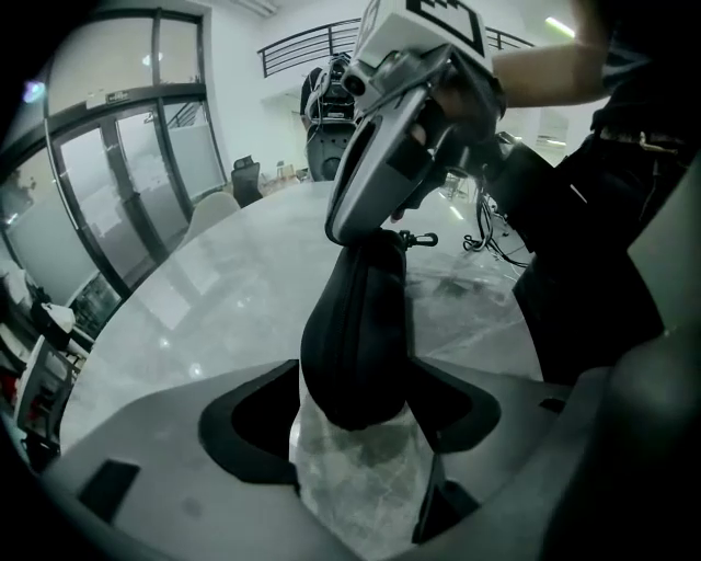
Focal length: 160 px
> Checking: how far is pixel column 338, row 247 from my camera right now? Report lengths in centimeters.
24.4 cm
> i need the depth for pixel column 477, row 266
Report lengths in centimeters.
19.4 cm
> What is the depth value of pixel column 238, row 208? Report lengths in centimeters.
60.7 cm
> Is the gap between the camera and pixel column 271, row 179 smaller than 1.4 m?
no
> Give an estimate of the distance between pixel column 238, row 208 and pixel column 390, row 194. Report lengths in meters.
0.787 m
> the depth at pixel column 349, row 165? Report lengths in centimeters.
11.3 cm
